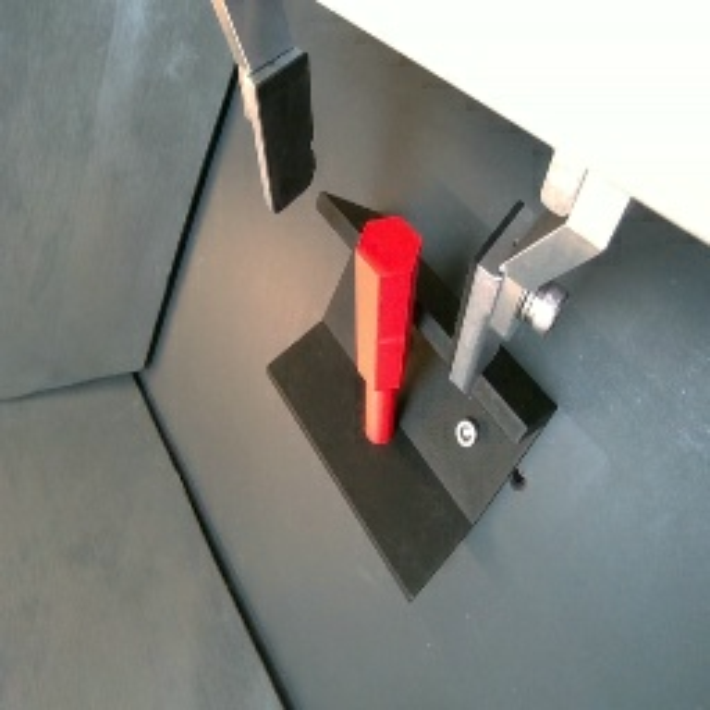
1. depth of pixel (459, 384)
The z-distance from the camera to pixel (459, 384) is 12.8 centimeters.
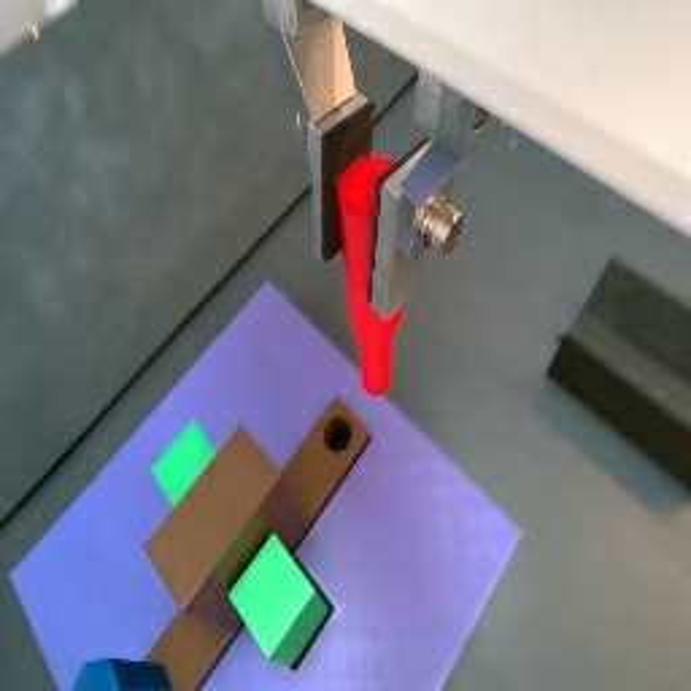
2. depth of pixel (98, 217)
The z-distance from the camera to pixel (98, 217) is 36.0 centimeters.
